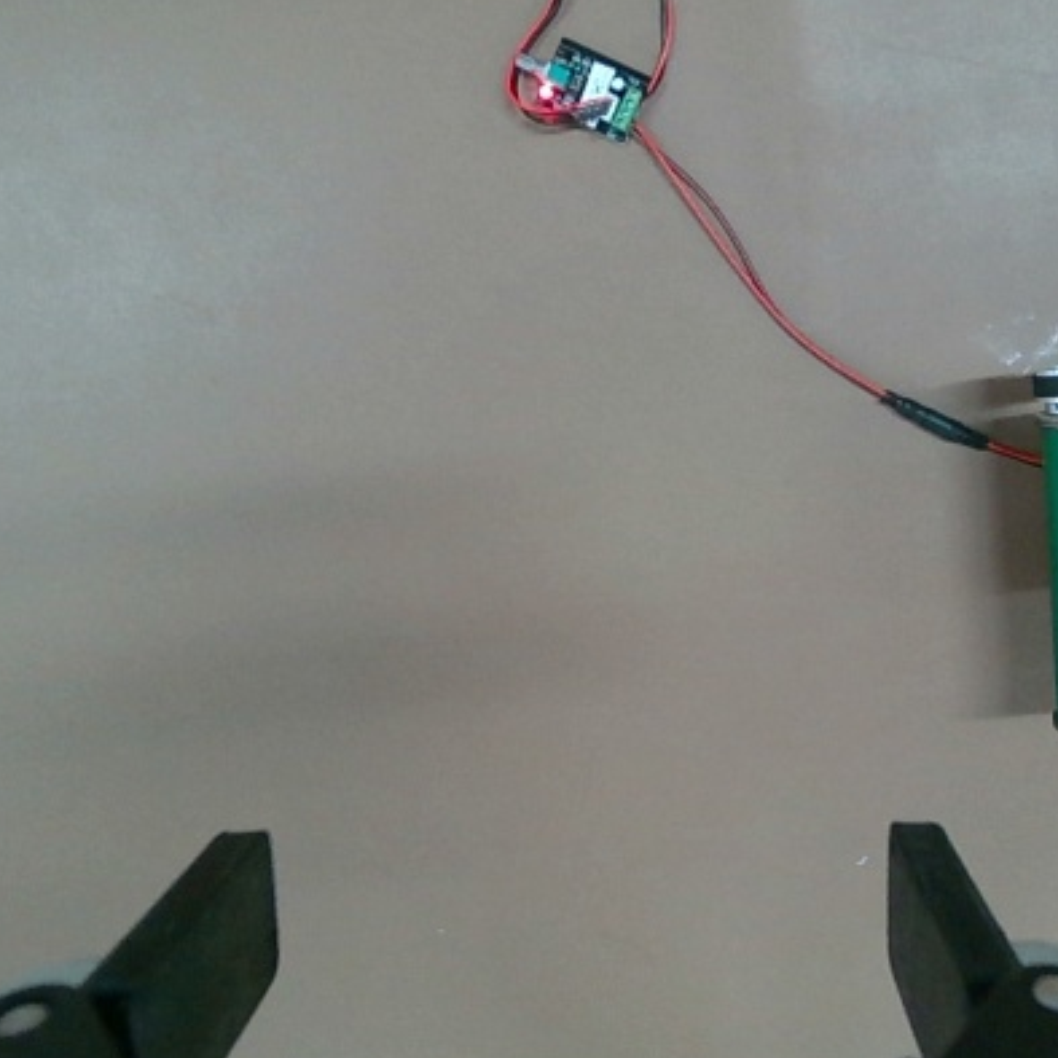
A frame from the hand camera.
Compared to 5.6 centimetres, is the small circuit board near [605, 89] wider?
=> no
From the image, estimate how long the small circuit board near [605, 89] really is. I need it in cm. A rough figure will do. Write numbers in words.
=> five centimetres
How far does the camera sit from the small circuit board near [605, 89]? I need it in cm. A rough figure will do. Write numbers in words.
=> fifty-two centimetres
